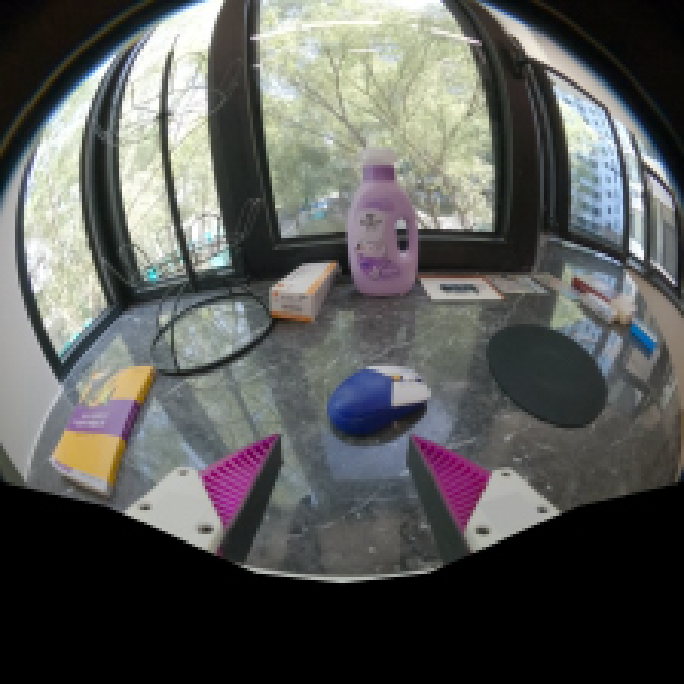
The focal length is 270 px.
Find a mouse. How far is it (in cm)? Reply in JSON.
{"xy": [374, 398], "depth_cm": 24.0}
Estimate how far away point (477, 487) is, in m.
0.086
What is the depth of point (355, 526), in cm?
17.4
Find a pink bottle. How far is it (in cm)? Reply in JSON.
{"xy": [380, 267], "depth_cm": 45.4}
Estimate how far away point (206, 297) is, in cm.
58.3
